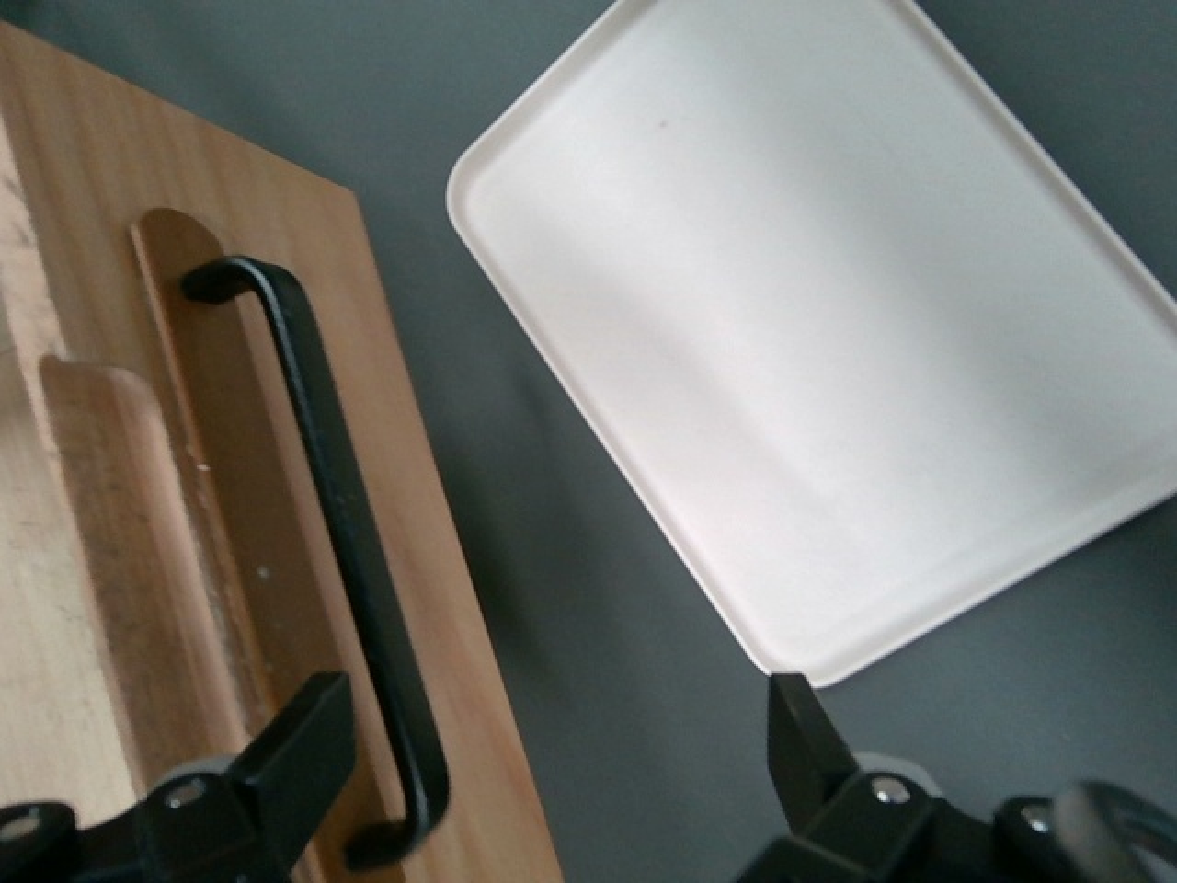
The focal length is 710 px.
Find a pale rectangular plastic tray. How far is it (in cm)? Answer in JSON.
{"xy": [868, 357], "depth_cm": 38.2}
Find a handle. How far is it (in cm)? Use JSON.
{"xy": [214, 284], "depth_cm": 18.9}
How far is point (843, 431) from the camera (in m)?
0.388
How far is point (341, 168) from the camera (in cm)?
48.4
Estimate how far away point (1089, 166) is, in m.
0.346
